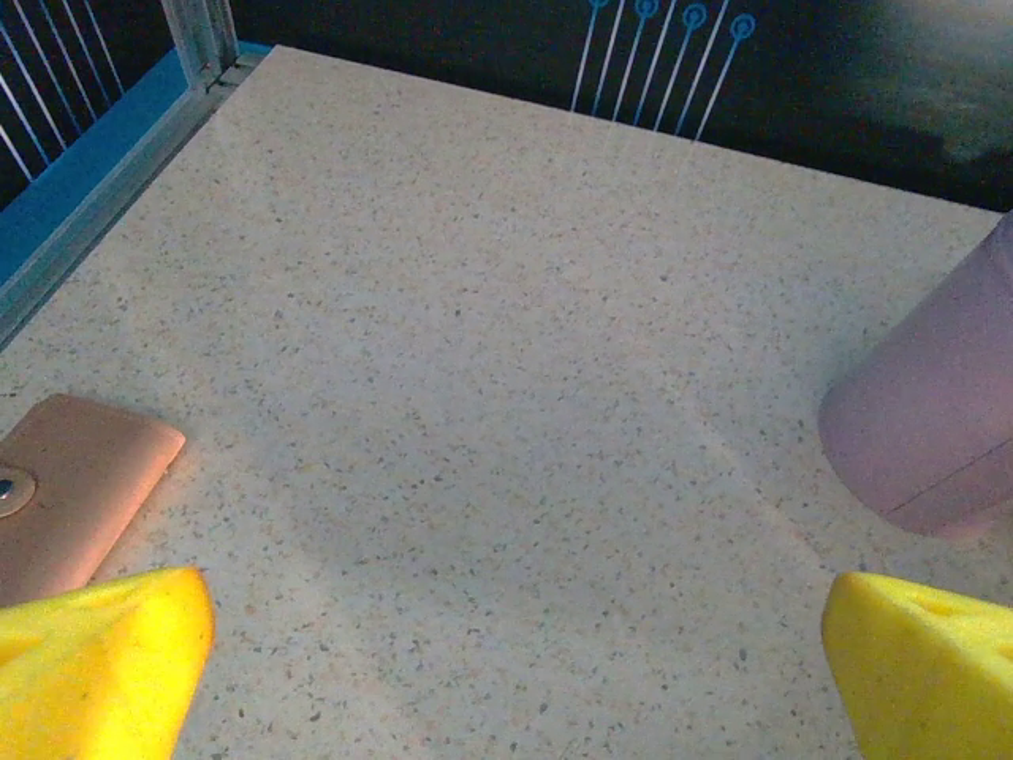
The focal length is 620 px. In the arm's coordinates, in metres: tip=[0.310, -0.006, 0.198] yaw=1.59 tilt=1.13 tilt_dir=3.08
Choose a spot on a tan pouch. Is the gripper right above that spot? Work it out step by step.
Tan pouch: pixel (72, 491)
Spot straight below the gripper: (440, 749)
Gap right in the picture ≈ -0.166 m
Gap up in the picture ≈ 0.089 m
Picture right, in the arm's axes = (cos(yaw), sin(yaw)) = (cos(1.59), sin(1.59)) = (-0.019, 1.000)
Picture up, in the arm's axes = (-sin(yaw), cos(yaw)) = (-1.000, -0.019)
Move = gap right × picture right + gap up × picture up = -0.166 × (-0.019, 1.000) + 0.089 × (-1.000, -0.019) = (-0.086, -0.168) m
New position = tip + move = (0.310, -0.006) + (-0.086, -0.168) = (0.224, -0.174) m
Distance to move = √((-0.086)² + (-0.168)²) = 0.189 m
Lined up (within 0.02 m)? 0.189 ≥ 0.02, so no
